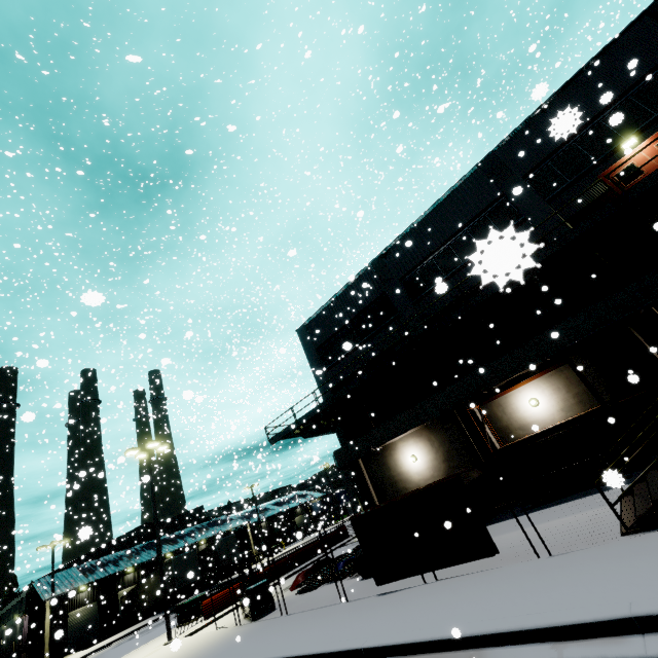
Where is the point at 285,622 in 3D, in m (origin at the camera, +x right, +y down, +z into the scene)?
(-1.47, 9.88, 11.08)

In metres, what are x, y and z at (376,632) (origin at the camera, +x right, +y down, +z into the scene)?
(1.04, 6.62, 7.17)

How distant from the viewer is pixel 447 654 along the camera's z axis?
563 centimetres

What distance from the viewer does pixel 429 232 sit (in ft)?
63.7

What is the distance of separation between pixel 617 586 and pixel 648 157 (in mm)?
16094

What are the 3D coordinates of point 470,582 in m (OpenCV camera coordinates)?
(3.29, 5.91, 7.67)

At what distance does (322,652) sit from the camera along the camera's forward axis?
742 cm

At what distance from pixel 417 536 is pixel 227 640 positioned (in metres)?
9.42

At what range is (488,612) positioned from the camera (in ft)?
19.6

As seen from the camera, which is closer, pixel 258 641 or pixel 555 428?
pixel 258 641

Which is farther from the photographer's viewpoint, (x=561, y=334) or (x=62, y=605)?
(x=62, y=605)

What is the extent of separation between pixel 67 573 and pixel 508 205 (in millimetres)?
56619

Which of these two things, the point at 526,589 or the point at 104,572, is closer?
the point at 526,589

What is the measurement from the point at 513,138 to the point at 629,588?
1885 centimetres

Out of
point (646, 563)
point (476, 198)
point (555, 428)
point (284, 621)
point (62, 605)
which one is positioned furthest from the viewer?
point (62, 605)

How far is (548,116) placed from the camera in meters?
15.9

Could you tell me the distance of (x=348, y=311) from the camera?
74.7ft

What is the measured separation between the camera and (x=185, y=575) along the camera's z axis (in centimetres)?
3350

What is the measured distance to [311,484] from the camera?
247ft

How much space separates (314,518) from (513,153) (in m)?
76.8

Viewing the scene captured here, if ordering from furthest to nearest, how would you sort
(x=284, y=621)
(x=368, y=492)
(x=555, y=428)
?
(x=368, y=492) → (x=555, y=428) → (x=284, y=621)

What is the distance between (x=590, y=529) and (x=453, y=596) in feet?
12.7

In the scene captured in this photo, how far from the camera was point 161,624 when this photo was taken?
27.6 metres
